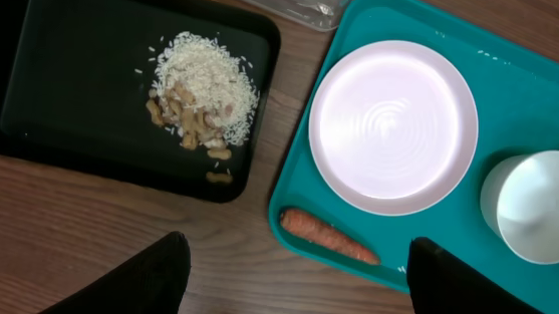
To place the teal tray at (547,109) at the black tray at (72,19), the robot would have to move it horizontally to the left in the image.
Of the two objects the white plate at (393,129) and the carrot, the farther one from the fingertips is the white plate.
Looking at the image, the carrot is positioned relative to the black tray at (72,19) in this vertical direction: down.
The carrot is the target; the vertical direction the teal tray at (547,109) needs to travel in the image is down.
